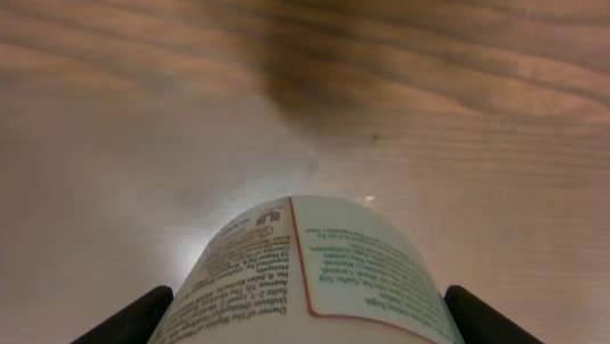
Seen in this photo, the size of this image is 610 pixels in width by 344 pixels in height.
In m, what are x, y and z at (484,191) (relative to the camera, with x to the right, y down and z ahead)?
(0.103, 0.011, 0.211)

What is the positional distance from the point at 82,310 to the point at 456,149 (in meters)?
0.236

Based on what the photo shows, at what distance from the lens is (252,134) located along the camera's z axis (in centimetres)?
19.6

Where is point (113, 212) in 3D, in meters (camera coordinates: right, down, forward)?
(-0.106, 0.023, 0.202)

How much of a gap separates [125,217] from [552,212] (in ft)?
0.810

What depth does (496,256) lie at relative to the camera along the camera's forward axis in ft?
0.726

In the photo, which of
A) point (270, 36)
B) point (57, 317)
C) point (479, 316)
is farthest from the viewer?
point (57, 317)

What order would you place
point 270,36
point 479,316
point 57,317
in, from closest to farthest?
point 479,316 < point 270,36 < point 57,317

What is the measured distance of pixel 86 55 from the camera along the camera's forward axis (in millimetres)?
183

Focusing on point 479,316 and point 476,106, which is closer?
point 479,316

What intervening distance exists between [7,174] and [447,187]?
9.49 inches

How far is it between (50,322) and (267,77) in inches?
7.61

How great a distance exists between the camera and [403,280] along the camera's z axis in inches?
2.86

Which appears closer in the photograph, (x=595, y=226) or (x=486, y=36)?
(x=486, y=36)

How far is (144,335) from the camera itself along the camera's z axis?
84 millimetres

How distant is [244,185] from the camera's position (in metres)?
0.203

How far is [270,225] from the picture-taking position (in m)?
0.083

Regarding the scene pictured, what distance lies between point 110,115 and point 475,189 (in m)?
0.204

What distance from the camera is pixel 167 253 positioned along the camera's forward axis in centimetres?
21.0

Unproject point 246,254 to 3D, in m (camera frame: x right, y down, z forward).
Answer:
(-0.012, 0.017, 0.075)

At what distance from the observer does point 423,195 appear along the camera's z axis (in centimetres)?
21.0

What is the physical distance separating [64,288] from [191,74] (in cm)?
14.6
